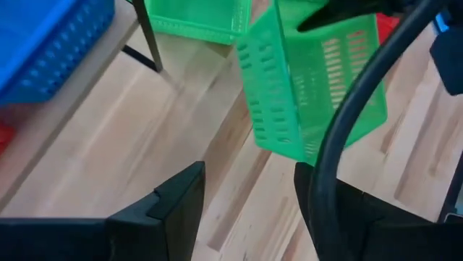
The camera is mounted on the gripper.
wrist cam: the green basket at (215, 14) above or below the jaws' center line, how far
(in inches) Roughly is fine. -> 4 inches up.
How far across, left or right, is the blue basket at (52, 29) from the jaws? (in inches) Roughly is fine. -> 4 inches to the left.
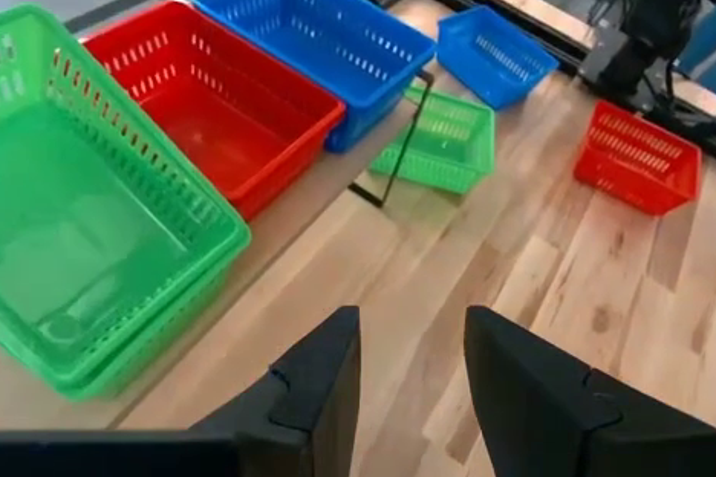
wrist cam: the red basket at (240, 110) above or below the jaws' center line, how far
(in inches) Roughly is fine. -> 1 inch up.
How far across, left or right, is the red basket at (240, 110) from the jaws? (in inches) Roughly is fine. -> 4 inches to the left.
